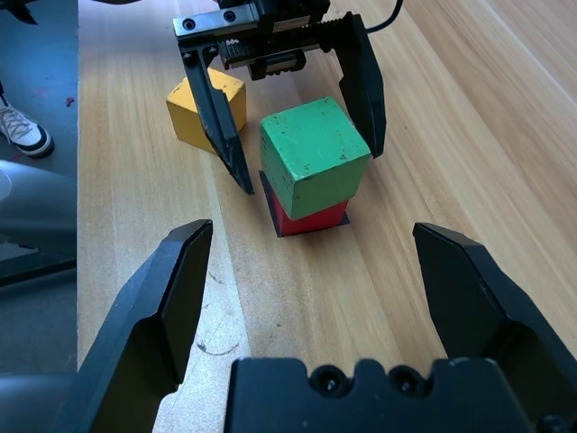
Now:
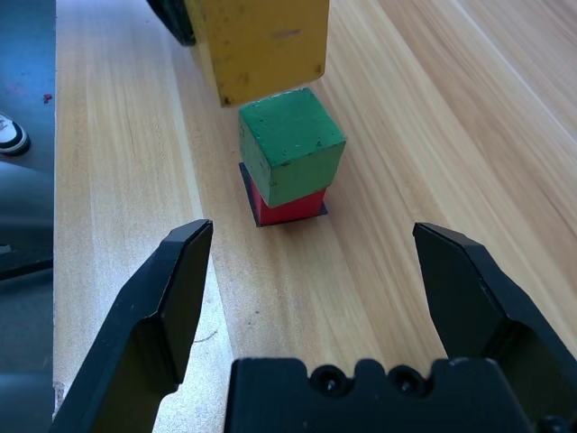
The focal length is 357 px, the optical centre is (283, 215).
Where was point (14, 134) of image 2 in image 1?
[39, 137]
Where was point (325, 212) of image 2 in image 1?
[347, 222]
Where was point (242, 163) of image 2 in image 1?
[262, 172]
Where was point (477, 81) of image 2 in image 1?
[505, 83]
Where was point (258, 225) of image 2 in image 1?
[279, 235]
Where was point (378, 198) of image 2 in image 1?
[401, 207]
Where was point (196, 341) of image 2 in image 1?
[217, 353]
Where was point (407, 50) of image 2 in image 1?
[431, 52]
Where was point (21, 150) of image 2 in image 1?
[45, 152]
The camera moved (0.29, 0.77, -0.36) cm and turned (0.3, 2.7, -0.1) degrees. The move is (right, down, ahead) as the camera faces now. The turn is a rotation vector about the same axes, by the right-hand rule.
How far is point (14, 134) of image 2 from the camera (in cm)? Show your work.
Same point in image 1: (39, 137)
Lens distortion: small
Corrected for the turn = (39, 137) rotated by (-0.3, -2.7, 0.1) degrees = (14, 136)
Disparity in y = 136 − 134 = 2 px, too small to triangulate
Depth ≈ 108.4 cm
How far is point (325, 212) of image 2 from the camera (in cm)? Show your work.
Same point in image 1: (347, 222)
Lens distortion: small
Corrected for the turn = (347, 222) rotated by (-0.3, -2.7, 0.1) degrees = (330, 224)
Disparity in y = 224 − 212 = 12 px
Pixels from centre = 224 − 215 = 9 px
Depth = (focal length × move down − pixels from centre × move ahead) ÷ disparity = (357 × 0.77 − 9 × (-0.36)) ÷ 12 = (274.89 − (-3.24)) ÷ 12 = 278.13 ÷ 12 = 23.2 cm
